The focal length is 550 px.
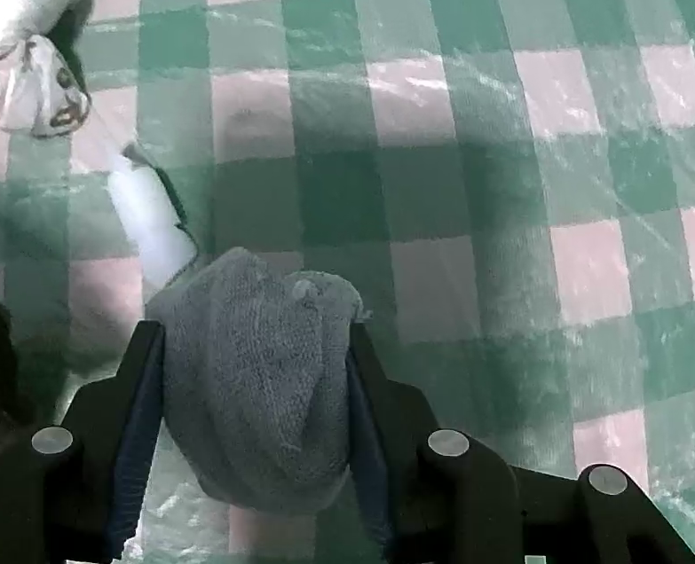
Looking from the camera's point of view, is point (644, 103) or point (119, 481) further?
point (644, 103)

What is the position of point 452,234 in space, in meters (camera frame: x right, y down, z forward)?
(0.037, -0.016, 0.190)

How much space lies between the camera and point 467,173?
0.630 ft

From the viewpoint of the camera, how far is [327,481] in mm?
108

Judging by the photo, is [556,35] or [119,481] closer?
[119,481]

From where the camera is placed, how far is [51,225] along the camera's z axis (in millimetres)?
186

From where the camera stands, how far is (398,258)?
0.19 meters

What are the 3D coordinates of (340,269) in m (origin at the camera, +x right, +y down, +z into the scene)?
(-0.002, -0.004, 0.188)

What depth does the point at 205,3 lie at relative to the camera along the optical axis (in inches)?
7.66

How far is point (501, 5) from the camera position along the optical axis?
7.70 inches

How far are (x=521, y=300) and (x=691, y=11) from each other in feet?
0.52

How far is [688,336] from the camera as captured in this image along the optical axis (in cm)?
18.3

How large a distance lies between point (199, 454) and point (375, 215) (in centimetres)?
10.8

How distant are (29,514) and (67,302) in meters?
0.14

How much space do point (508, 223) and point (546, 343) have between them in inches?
1.76

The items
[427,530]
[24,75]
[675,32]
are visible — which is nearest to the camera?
[427,530]

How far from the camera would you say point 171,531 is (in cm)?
16.5

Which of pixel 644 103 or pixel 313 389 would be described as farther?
pixel 644 103

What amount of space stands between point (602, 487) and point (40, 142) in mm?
216

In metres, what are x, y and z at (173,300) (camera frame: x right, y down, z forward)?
(-0.038, 0.004, 0.115)

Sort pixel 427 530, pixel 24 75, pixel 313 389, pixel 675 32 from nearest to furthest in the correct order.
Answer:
pixel 427 530
pixel 313 389
pixel 24 75
pixel 675 32

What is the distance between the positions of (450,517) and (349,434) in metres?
0.04

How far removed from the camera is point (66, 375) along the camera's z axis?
0.593 feet
